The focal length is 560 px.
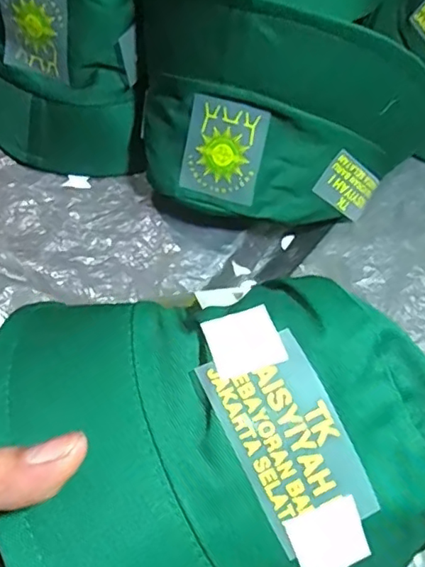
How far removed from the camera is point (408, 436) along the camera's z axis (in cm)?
19.7

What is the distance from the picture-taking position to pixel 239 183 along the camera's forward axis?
0.414 m

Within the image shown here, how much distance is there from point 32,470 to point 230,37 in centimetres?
30.5

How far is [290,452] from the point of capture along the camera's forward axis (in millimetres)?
185

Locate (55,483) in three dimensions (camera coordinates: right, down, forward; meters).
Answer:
(-0.045, 0.058, 0.158)

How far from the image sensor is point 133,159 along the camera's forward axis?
467 millimetres

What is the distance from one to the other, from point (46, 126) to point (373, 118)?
0.249 m

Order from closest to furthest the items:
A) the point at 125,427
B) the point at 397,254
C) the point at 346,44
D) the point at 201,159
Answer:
the point at 125,427 → the point at 346,44 → the point at 201,159 → the point at 397,254

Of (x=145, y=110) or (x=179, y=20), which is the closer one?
(x=179, y=20)

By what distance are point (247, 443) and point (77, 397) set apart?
0.062 metres

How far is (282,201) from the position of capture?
42.5cm

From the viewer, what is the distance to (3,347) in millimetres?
212

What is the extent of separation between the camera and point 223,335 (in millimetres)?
200

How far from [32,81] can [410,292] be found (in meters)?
0.333

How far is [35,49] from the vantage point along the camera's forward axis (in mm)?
428

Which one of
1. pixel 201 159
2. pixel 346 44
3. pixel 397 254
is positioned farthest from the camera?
pixel 397 254

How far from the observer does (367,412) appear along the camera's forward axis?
197mm

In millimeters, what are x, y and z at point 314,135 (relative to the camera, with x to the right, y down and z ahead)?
(71, -103, 405)

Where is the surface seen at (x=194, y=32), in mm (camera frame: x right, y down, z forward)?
(-12, -166, 384)

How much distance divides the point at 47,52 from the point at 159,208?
5.55 inches

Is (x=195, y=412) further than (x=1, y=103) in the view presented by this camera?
No

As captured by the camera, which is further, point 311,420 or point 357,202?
point 357,202

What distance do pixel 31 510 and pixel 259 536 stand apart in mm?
74
